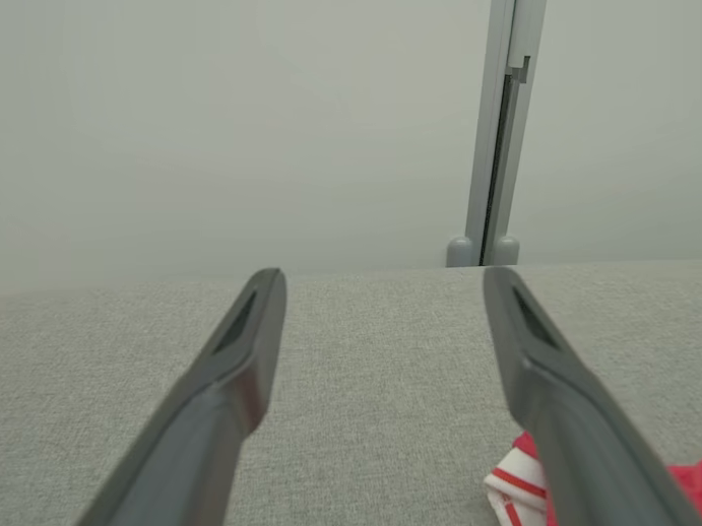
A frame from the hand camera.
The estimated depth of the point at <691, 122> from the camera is 687 mm.
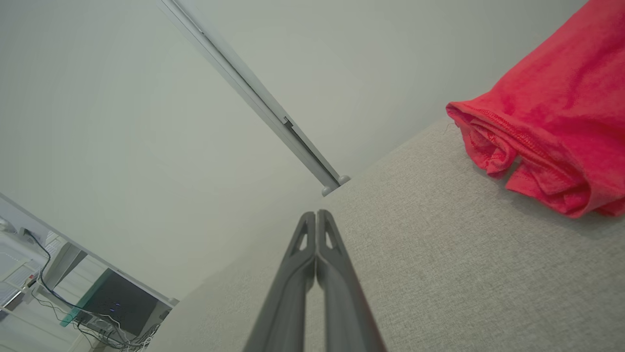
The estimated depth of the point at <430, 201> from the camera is 278 mm.
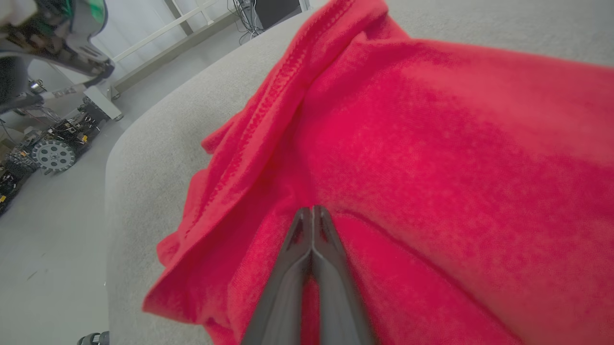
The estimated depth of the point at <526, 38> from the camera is 150 mm.
